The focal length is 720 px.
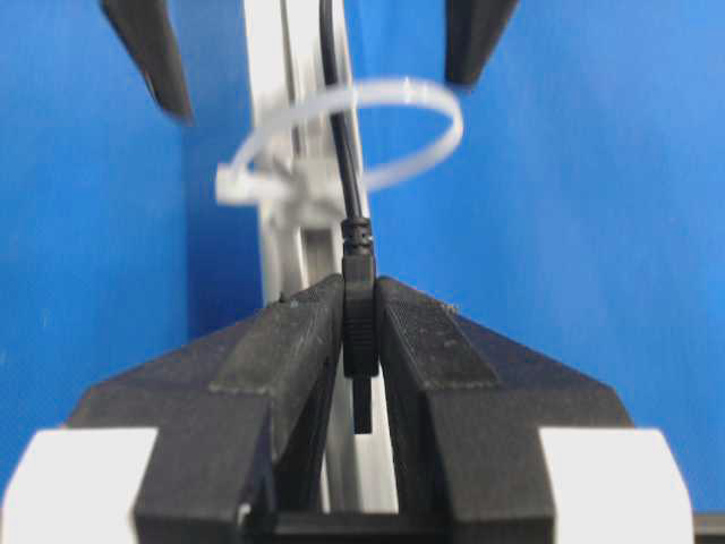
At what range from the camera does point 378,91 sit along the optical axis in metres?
0.147

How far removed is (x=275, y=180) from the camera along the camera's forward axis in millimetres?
181

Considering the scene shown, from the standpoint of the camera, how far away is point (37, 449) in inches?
2.67

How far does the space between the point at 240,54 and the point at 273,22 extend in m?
0.033

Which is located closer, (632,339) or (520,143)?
(632,339)

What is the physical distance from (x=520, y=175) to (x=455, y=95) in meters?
0.034

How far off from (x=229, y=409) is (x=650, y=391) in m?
0.168

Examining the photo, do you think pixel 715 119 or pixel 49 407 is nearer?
pixel 49 407

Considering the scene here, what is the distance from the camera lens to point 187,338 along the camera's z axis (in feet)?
0.657

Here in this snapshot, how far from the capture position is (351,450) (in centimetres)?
17.2

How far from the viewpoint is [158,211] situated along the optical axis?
0.213 metres

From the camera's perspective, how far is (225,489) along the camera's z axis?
63 millimetres

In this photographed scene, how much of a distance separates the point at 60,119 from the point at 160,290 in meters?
0.065

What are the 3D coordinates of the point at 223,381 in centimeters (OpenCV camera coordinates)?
(-1.4, 1.3, 8.0)

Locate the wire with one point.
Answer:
(343,147)

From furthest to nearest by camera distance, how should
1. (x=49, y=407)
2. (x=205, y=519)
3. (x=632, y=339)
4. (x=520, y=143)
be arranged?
(x=520, y=143) → (x=632, y=339) → (x=49, y=407) → (x=205, y=519)

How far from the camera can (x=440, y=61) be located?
0.242 metres

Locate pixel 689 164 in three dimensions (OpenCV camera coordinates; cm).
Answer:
(11.1, -3.4, 23.6)
